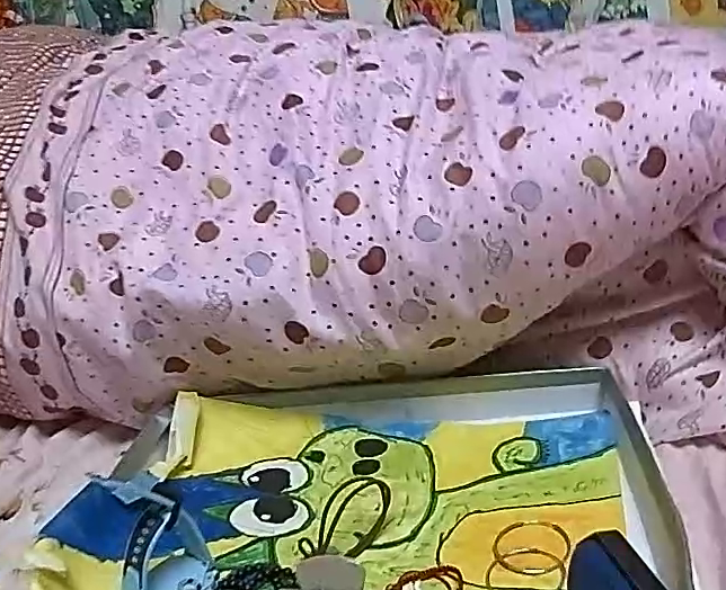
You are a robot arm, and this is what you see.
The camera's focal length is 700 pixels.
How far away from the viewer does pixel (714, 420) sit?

43.0 centimeters

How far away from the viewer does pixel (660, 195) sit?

41.2 centimeters

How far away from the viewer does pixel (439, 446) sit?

48.0 centimeters

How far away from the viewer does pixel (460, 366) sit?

50.9 centimeters

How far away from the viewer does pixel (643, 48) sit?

47.4 centimeters

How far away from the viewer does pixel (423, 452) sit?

47.6 centimeters

